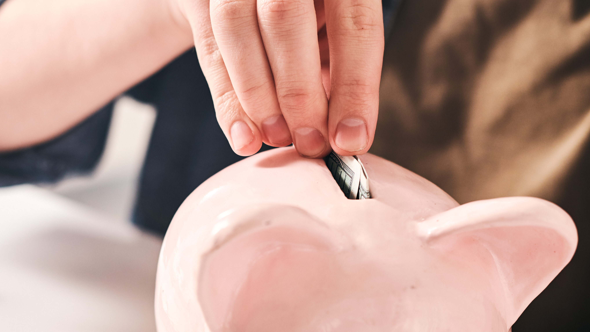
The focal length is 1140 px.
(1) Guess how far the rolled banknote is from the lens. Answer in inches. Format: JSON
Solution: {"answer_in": 17.1}
